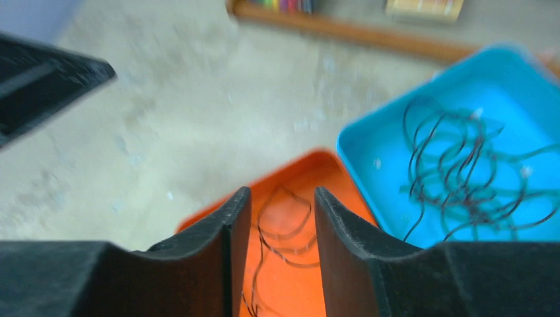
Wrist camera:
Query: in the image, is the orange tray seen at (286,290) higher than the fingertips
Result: No
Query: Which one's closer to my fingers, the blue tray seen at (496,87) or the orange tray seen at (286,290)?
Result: The orange tray
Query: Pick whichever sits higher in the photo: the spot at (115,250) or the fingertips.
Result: The fingertips
